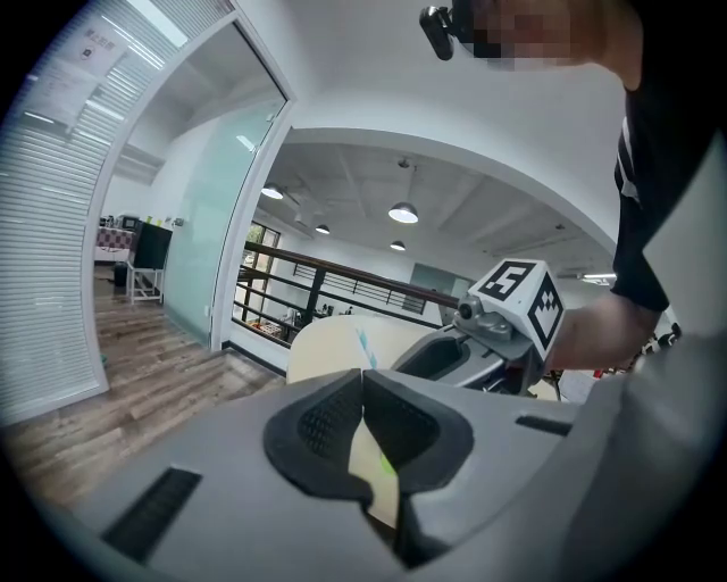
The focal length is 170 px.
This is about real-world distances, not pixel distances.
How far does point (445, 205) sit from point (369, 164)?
2412 mm

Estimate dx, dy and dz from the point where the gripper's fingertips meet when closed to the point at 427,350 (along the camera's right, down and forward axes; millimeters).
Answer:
(64, 16, 67)

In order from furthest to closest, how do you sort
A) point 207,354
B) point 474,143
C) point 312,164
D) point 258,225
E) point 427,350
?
point 258,225 > point 312,164 > point 207,354 > point 474,143 > point 427,350

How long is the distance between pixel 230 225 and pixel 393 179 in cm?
391.2

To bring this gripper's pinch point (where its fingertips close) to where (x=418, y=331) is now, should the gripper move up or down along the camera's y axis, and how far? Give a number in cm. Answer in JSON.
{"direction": "down", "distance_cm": 18.7}

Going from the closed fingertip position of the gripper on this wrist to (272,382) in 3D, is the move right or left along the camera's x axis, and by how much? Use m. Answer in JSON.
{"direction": "left", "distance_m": 0.719}

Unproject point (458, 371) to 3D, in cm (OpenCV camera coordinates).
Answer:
(8.2, 7.1, 12.6)

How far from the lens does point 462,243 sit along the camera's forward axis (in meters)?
6.208

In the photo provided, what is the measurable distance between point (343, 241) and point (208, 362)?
21.094ft

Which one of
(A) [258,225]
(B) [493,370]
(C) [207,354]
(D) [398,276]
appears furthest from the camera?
(D) [398,276]

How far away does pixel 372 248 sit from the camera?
268.56 inches

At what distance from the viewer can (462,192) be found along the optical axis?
350.9 centimetres

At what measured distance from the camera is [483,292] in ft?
0.524

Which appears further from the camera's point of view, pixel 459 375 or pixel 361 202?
pixel 361 202

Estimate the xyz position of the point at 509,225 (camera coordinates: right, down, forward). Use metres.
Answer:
(4.254, -1.804, 3.895)

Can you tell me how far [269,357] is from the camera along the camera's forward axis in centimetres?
132.3

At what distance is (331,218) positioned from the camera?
6.813m

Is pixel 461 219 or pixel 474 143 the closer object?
pixel 474 143

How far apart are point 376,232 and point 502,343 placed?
6.946 m

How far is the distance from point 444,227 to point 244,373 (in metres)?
6.724

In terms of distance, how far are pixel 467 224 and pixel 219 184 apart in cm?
618.0

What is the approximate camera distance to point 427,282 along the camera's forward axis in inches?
270.71

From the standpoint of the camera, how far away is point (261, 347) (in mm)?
1402

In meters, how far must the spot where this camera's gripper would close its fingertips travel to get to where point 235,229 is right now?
1.522

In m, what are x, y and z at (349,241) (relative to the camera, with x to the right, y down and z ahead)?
(-0.533, -1.912, 6.889)

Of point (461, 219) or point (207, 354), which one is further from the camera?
point (461, 219)

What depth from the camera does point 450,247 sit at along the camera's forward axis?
20.691ft
